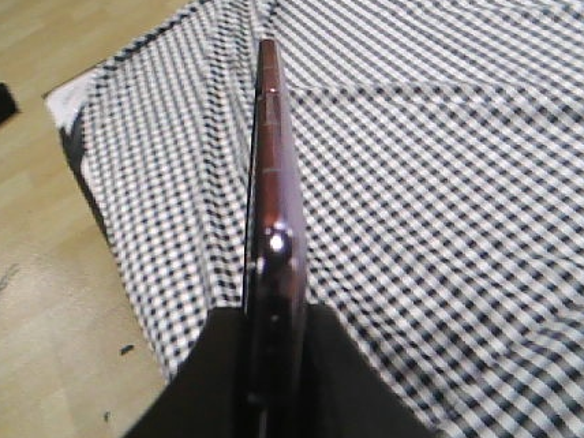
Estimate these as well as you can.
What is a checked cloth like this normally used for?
Covering a surface, such as a table
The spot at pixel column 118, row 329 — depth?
approximately 158.0 cm
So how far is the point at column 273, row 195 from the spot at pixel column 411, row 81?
approximately 94.9 cm
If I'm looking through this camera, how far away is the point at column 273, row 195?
approximately 12.5 cm
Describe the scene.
A long, glossy dark reddish-brown object points up through the middle of the view, with blurry black parts at its base. Behind it, a wrinkled checked cloth covers most of a light wood-look surface. Bits of dark objects show along the left side.
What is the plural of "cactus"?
Cacti or cactuses
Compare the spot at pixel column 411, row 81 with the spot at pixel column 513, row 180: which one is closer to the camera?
the spot at pixel column 513, row 180
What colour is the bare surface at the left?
Light yellowish brown
